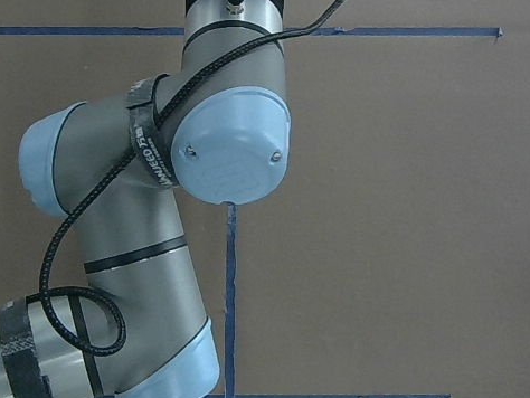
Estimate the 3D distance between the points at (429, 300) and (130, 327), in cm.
37.8
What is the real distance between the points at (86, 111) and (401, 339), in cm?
42.1
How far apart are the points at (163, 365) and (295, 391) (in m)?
0.275
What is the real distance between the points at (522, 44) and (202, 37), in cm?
49.0
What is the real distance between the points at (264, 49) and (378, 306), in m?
0.364
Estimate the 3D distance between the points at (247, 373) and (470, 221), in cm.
27.9
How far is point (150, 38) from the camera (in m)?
0.893
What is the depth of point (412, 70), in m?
0.884
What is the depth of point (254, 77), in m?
0.514
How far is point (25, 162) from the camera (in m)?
0.552
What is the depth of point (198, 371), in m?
0.535
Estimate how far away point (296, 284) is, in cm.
79.7
